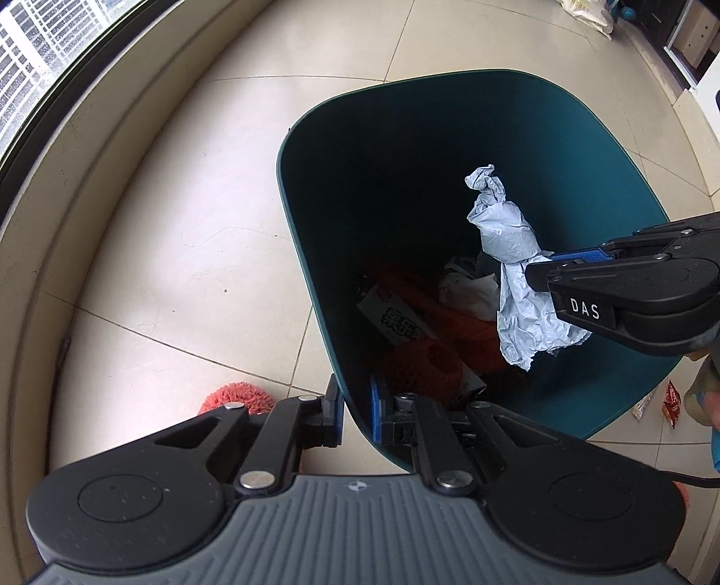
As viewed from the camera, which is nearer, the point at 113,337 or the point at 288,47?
the point at 113,337

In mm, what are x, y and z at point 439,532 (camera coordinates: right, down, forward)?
(15, 39, 45)

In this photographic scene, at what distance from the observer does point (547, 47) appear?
0.604m

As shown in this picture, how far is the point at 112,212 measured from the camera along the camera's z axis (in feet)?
1.499

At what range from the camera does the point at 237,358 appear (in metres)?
0.371

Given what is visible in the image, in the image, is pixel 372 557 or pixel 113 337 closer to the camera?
pixel 372 557

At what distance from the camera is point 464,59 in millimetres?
563

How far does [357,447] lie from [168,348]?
0.260 metres

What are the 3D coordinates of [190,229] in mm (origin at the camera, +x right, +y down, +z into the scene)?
(-229, -101, 434)

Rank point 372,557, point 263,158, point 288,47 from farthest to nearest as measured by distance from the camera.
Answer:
point 288,47
point 263,158
point 372,557

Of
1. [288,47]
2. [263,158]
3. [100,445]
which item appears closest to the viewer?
[100,445]

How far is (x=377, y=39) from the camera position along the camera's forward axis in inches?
23.41

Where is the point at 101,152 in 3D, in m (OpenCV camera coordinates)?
(-0.410, -0.242, 0.398)

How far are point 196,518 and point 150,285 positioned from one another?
0.446m

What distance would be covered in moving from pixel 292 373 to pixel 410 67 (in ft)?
1.978

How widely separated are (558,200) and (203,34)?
2.537ft

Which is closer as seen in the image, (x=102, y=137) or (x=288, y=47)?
(x=102, y=137)

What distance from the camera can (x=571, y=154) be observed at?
177 mm

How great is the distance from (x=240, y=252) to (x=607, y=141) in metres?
0.407

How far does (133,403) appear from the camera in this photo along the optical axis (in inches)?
14.02

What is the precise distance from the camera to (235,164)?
1.540ft

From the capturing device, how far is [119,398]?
1.175 feet

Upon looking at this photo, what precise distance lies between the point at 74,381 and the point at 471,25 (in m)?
1.155
